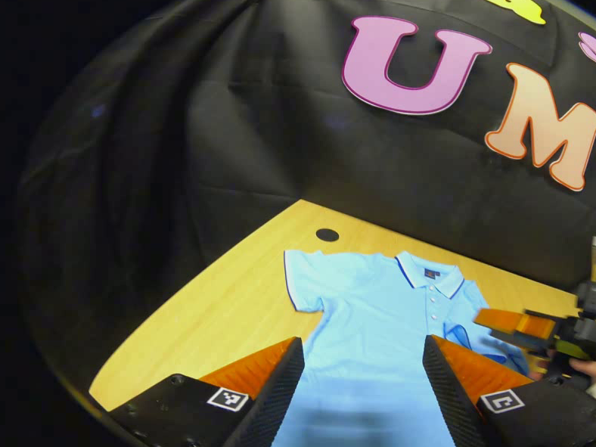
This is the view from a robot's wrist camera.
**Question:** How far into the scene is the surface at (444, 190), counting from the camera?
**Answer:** Roughly 0.473 metres from the viewpoint.

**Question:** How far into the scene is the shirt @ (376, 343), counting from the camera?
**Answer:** Roughly 0.280 metres from the viewpoint.

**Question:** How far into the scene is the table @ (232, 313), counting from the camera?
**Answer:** Roughly 0.315 metres from the viewpoint.

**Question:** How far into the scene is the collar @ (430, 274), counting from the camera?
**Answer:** Roughly 0.426 metres from the viewpoint.

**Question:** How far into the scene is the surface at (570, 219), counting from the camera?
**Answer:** Roughly 0.314 metres from the viewpoint.

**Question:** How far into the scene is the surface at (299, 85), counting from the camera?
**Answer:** Roughly 0.507 metres from the viewpoint.

